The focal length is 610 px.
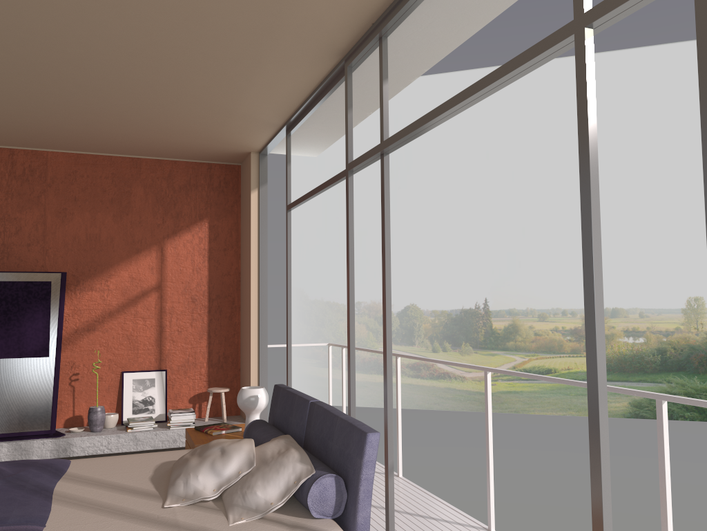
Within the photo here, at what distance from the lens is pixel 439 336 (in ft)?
74.8

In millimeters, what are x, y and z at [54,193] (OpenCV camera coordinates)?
(-3134, -748, 6412)

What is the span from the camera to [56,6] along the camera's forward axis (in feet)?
11.2

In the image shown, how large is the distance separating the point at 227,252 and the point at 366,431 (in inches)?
185

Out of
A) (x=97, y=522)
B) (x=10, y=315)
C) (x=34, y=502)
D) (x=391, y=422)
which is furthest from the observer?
(x=10, y=315)

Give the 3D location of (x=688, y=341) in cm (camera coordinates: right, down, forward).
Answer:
(1102, 249, 2018)

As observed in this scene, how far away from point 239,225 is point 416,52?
11.8 ft

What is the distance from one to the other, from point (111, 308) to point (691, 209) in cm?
1972

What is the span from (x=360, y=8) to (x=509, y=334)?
19752 mm

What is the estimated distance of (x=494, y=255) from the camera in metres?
22.4

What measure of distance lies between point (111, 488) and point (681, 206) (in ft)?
70.4

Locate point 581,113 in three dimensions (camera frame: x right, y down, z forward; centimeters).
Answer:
(75, -50, 201)

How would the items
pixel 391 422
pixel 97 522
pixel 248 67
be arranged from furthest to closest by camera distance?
pixel 248 67, pixel 391 422, pixel 97 522

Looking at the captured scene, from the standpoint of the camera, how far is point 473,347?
22.4 metres

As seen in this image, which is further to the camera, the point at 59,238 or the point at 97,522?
the point at 59,238

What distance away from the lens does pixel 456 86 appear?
2319cm

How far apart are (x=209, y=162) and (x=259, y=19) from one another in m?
3.62

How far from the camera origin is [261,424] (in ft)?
12.4

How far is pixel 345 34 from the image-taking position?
379 centimetres

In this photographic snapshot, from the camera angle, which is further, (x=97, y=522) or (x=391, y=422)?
(x=391, y=422)

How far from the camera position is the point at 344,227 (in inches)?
956

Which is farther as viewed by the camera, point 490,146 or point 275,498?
point 490,146

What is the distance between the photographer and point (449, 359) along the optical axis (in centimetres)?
2264
